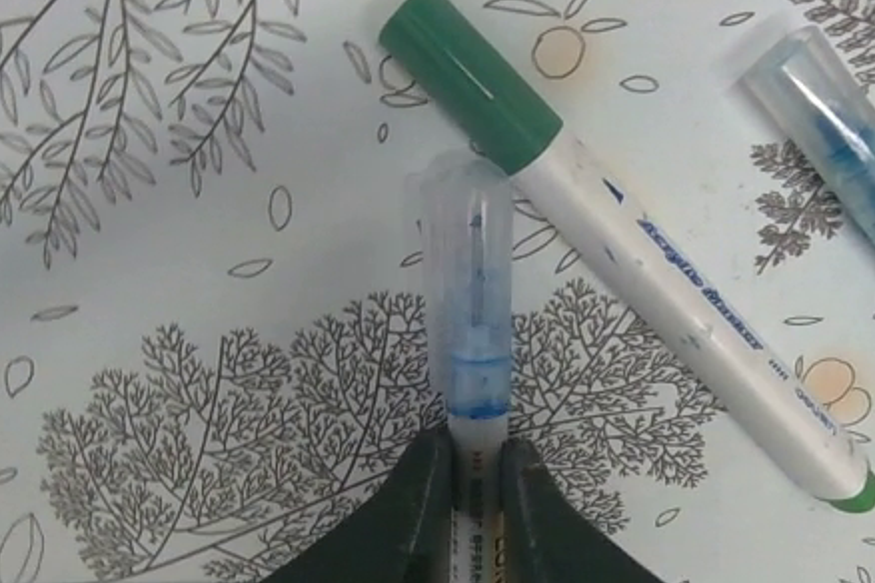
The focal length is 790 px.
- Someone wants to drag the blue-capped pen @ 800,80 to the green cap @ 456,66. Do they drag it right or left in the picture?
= left
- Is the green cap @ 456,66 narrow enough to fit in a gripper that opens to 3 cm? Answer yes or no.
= Yes
